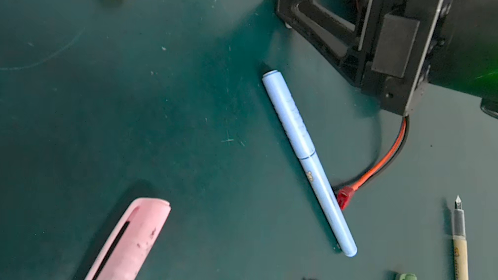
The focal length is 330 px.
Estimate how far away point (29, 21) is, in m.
0.14
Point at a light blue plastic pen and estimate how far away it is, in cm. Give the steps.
Position in the image: (277, 90)
Opposite edges: (269, 71), (353, 255)
Span in the image = sqrt((353 - 269)^2 + (255 - 71)^2) = 202 px
Actual span ≈ 13.8 cm
Depth = focal length * actual span / span in the image = 330 * 13.8 / 202 = 22.5 cm
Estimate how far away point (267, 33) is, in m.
0.23
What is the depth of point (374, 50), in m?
0.17
